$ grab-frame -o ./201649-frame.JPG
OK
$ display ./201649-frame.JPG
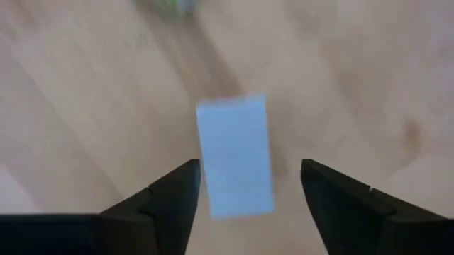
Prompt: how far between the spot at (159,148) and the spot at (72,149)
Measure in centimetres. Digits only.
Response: 4.9

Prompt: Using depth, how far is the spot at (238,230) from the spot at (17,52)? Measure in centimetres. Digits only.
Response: 15.8

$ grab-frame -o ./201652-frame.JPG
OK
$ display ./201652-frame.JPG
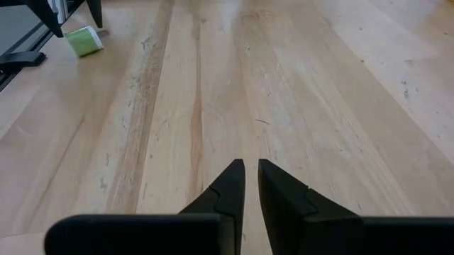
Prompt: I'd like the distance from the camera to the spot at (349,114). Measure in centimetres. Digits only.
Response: 21.3

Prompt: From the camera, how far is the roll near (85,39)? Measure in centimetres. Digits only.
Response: 29.9

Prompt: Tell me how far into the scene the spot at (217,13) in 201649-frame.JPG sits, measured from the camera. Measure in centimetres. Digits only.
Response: 11.7

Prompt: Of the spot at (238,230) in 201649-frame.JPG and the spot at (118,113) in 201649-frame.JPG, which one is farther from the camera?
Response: spot at (238,230) in 201649-frame.JPG

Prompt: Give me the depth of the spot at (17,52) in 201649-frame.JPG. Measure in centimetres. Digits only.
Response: 11.6

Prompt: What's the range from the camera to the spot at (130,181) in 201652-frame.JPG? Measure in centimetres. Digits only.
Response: 17.7

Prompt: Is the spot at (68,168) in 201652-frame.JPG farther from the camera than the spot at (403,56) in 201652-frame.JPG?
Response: no

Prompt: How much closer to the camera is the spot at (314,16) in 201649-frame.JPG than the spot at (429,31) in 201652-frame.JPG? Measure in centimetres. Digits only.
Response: 18.5

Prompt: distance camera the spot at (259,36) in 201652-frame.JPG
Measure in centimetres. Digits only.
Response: 32.0

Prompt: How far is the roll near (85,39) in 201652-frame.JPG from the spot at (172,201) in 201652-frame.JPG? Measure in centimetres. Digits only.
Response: 26.1

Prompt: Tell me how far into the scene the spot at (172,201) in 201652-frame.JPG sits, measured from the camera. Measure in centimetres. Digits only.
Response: 16.5

